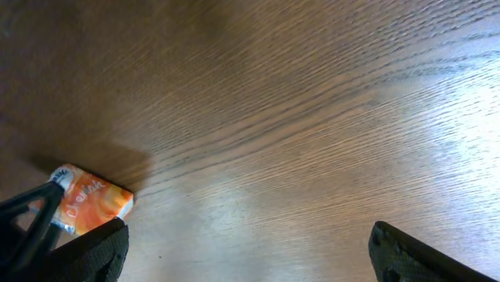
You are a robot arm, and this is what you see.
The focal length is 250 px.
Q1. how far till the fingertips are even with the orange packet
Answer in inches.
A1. 4.6 in

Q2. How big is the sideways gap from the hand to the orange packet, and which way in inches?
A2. 5.6 in left

